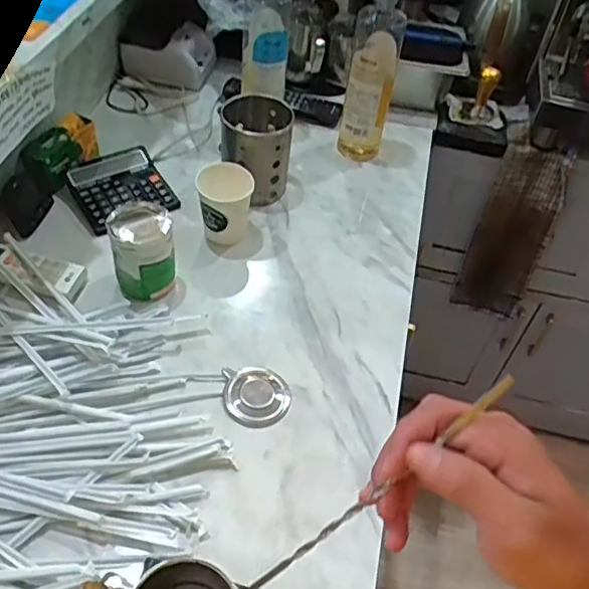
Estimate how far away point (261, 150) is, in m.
0.859
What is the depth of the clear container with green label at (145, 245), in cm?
76.9
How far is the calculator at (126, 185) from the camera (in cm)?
90.3
